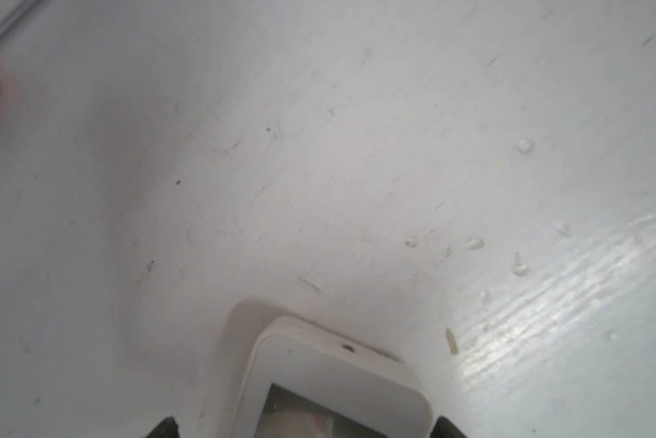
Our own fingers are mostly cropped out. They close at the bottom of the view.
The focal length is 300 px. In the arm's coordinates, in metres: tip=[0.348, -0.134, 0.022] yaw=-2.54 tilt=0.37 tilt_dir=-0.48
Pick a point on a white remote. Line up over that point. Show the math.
White remote: at (320, 369)
Going straight down, the gripper lands at: (299, 433)
Offset right in the image ≈ 0.007 m
Offset up in the image ≈ 0.023 m
Image right, in the arm's axes = (cos(yaw), sin(yaw)) = (cos(-2.54), sin(-2.54)) = (-0.824, -0.566)
Image up, in the arm's axes = (-sin(yaw), cos(yaw)) = (0.566, -0.824)
Move = offset right · image right + offset up · image up = 0.007 · (-0.824, -0.566) + 0.023 · (0.566, -0.824) = (0.007, -0.023) m
New position = tip + move = (0.348, -0.134) + (0.007, -0.023) = (0.355, -0.157) m
Distance to move = √(0.007² + (-0.023)²) = 0.024 m
Lined up before the move (within 0.02 m)? 0.024 ≥ 0.02, so no
